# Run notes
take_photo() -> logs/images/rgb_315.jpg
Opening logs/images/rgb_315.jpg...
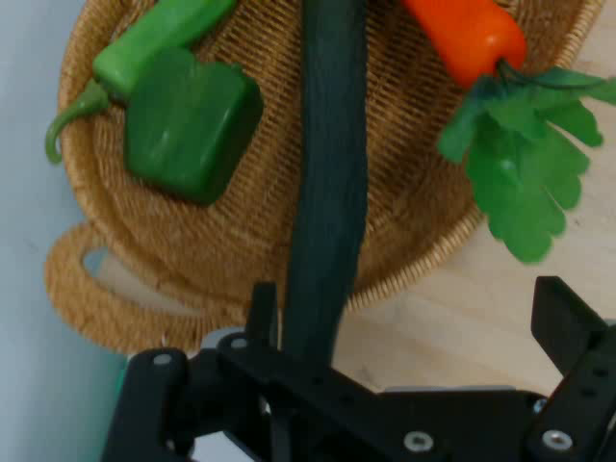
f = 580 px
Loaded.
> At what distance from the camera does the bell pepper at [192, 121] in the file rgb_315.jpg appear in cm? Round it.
32
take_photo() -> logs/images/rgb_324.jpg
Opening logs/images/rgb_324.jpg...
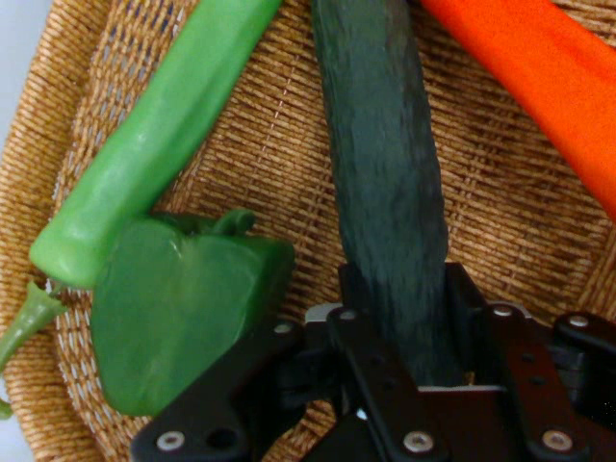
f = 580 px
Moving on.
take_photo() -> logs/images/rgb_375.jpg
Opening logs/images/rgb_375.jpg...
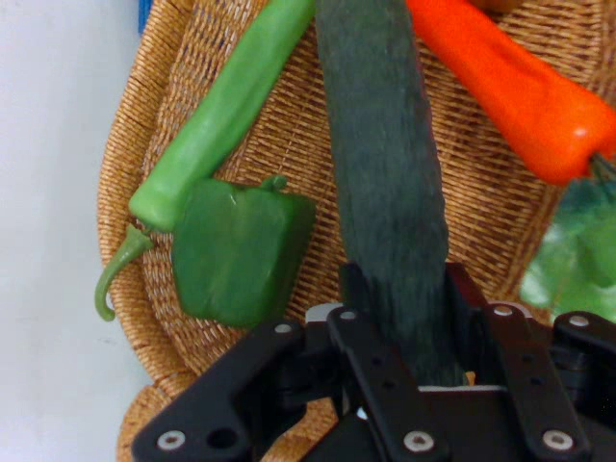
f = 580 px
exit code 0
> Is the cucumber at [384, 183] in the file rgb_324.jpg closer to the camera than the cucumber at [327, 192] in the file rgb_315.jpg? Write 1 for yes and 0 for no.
1
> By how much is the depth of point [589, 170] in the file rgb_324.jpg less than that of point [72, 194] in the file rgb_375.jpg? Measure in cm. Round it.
23
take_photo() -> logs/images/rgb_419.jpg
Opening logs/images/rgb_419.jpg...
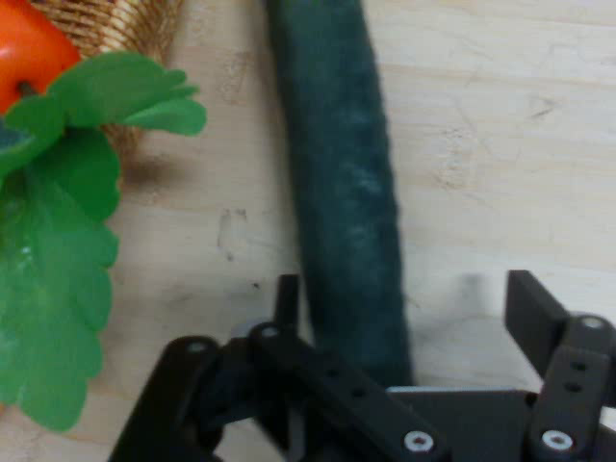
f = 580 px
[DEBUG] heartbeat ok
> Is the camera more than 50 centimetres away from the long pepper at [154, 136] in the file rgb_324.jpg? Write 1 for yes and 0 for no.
0
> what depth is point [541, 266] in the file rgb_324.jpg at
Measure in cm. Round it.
23
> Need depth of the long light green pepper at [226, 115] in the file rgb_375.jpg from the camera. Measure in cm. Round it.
32
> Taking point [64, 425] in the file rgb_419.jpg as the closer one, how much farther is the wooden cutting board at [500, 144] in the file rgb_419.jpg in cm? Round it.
8
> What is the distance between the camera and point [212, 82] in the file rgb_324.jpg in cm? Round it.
23
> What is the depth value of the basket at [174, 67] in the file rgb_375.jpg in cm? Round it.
33
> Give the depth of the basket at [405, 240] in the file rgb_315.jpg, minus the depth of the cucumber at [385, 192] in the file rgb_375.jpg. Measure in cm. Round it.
15
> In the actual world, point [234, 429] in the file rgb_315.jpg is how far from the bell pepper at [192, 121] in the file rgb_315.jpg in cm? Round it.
22
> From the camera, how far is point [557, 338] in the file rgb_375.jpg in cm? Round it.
15
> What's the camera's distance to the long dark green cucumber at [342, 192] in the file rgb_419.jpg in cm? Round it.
20
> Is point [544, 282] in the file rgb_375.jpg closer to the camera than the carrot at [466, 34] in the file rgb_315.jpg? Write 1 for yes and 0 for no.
1
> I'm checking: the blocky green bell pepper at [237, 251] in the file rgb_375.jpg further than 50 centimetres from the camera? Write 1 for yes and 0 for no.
0
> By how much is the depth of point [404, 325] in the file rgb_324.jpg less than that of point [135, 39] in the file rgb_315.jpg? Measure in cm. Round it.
16
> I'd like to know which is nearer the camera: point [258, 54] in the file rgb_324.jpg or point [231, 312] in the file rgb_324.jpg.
point [231, 312] in the file rgb_324.jpg
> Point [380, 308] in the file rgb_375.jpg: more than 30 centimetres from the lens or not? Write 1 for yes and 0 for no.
0
